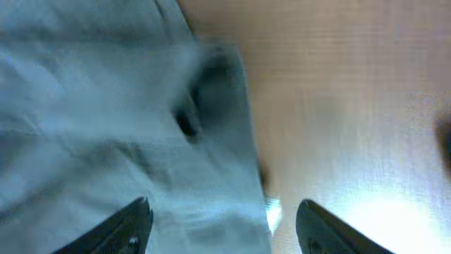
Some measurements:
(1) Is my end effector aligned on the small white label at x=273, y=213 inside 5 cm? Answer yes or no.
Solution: No
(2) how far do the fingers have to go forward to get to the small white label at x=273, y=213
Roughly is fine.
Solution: It's 2 in.
